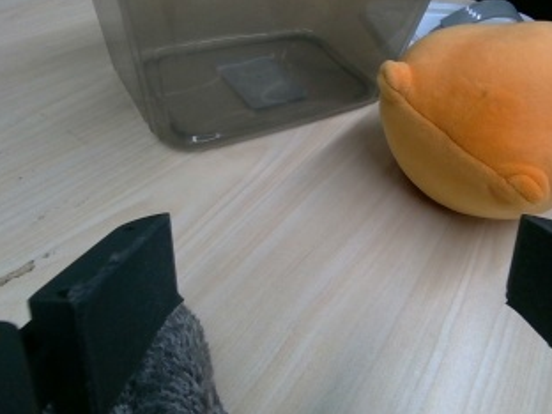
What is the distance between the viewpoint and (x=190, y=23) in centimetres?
19.2

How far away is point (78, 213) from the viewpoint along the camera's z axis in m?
0.22

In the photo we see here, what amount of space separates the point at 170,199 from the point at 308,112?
0.387 feet

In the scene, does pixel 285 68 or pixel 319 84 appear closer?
pixel 285 68

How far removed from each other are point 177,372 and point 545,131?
0.19m

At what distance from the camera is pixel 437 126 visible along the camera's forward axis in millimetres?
194

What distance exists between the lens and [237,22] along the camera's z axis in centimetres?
20.2

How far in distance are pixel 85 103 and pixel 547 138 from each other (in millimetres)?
285

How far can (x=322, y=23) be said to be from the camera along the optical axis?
0.743ft

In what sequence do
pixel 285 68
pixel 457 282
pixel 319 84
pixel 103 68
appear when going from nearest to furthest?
1. pixel 457 282
2. pixel 285 68
3. pixel 319 84
4. pixel 103 68

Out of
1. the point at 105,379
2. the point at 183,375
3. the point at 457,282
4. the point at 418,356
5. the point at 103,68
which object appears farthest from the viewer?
the point at 103,68

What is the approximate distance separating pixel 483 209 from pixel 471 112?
5.6 cm

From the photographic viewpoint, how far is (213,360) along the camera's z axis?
17.2 cm

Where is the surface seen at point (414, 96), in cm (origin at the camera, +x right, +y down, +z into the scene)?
(7.5, -5.9, 20.0)

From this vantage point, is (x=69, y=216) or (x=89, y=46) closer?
(x=69, y=216)

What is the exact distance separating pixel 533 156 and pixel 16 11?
0.41 m

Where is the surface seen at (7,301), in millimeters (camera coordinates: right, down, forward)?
(-120, 42, 182)

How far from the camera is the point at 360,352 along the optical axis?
18.0 cm

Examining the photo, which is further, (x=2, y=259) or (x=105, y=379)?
(x=2, y=259)

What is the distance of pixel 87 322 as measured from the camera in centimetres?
6.4

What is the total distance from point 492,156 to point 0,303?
0.24m

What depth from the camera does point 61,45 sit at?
320mm

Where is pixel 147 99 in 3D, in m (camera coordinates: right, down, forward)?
(-0.074, -0.062, 0.229)
